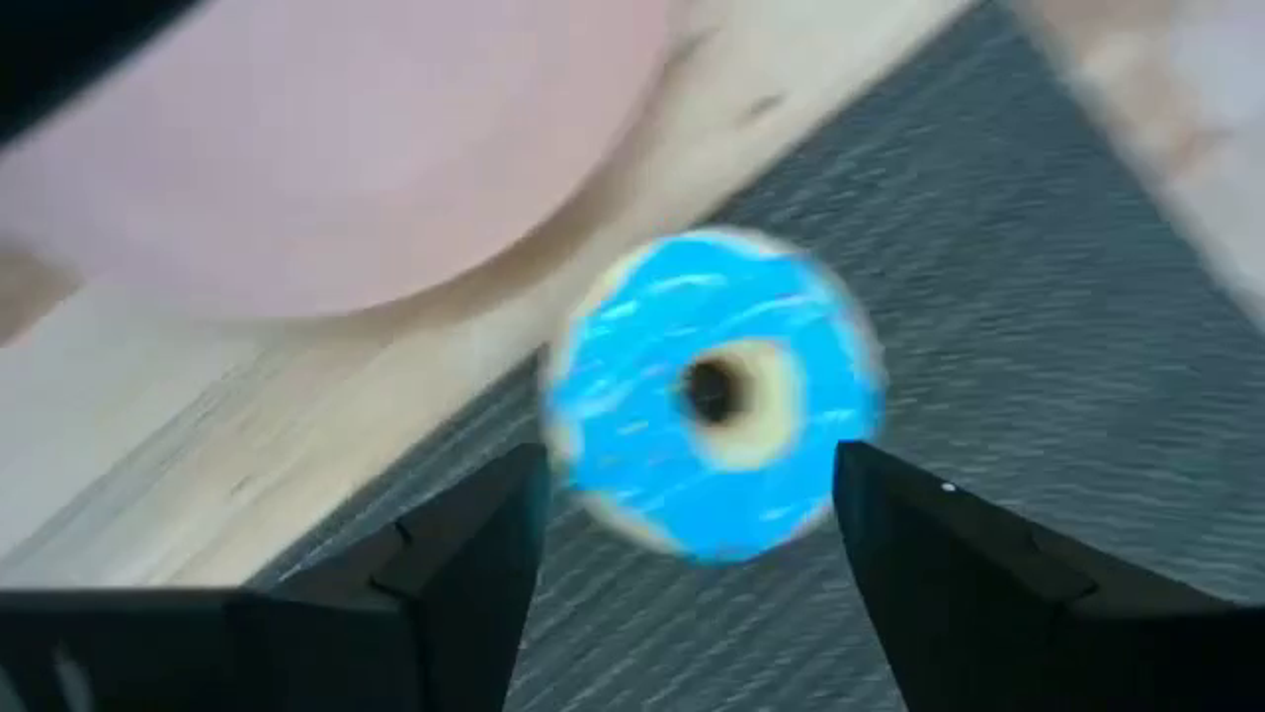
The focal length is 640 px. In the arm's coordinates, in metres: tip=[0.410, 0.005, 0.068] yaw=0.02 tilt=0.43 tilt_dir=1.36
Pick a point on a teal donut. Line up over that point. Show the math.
Teal donut: pixel (712, 398)
Where the gripper would land: (662, 455)
Gap right in the picture ≈ 0.013 m
Gap up in the picture ≈ 0.014 m
Picture right, in the arm's axes = (cos(yaw), sin(yaw)) = (cos(0.02), sin(0.02)) = (1.000, 0.020)
Picture up, in the arm's axes = (-sin(yaw), cos(yaw)) = (-0.020, 1.000)
Move = gap right × picture right + gap up × picture up = 0.013 × (1.000, 0.020) + 0.014 × (-0.020, 1.000) = (0.013, 0.014) m
Goal = tip + move = (0.410, 0.005) + (0.013, 0.014) = (0.423, 0.019) m
Distance to move = √(0.013² + 0.014²) = 0.019 m
Already lined up (within 0.02 m)? 0.019 < 0.02, so yes
